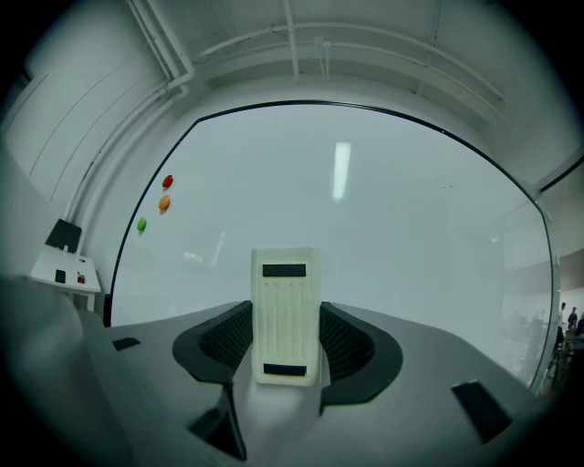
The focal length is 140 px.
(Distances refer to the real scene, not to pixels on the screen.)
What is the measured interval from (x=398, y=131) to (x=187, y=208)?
1.173ft

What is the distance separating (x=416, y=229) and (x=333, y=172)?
11.2cm

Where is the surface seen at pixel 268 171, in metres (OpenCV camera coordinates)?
(-0.030, -0.082, 0.172)

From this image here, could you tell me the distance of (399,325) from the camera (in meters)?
0.096

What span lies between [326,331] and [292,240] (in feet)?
0.279

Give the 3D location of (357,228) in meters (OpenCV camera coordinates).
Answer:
(0.065, -0.005, 0.128)

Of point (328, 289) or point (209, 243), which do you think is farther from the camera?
point (209, 243)

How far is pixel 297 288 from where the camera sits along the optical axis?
0.304ft

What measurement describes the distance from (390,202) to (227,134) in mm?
305

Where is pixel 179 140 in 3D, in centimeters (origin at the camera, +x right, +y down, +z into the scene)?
(-32.1, -26.4, 28.4)

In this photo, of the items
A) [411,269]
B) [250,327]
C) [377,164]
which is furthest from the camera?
[377,164]

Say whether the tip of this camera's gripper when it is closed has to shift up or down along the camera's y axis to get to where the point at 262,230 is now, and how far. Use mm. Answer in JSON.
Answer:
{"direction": "up", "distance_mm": 56}

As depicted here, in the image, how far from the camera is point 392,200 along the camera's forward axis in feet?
0.423

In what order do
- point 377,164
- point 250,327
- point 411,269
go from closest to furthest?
point 250,327
point 411,269
point 377,164

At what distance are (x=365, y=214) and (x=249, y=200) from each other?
13.3 cm

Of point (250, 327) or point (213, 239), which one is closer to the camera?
point (250, 327)

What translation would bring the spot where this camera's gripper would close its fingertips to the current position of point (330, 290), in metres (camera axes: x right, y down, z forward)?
(0.042, -0.002, 0.009)

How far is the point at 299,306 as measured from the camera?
0.292 ft

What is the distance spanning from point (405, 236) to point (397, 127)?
199 mm

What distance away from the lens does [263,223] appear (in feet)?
0.486

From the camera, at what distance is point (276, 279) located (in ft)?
0.311

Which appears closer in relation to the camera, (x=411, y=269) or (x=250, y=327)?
(x=250, y=327)

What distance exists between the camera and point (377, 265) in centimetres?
11.4

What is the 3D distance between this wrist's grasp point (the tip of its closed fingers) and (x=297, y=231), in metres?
0.065

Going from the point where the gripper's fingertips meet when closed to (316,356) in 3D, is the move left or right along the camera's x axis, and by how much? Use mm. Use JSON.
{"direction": "right", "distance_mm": 25}

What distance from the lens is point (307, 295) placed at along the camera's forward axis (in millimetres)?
91

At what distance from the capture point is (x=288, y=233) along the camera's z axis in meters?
0.140
